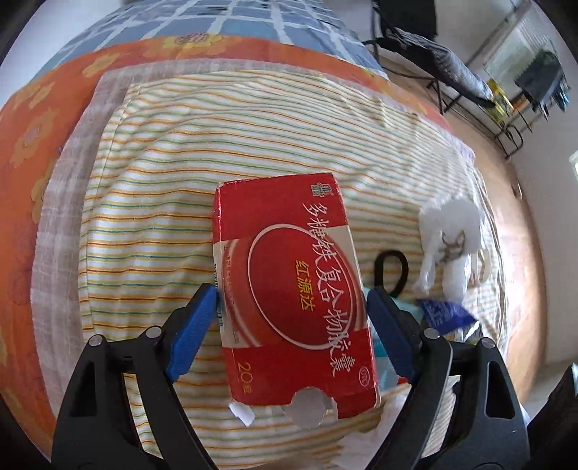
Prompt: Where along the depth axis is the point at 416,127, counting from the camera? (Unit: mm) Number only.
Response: 275

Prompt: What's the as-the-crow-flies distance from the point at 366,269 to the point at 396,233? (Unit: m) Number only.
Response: 0.052

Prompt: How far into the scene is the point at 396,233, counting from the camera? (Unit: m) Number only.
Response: 0.187

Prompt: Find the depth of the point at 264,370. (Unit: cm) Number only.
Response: 9.8

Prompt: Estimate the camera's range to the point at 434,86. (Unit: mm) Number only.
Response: 1304

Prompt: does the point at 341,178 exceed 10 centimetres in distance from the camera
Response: yep

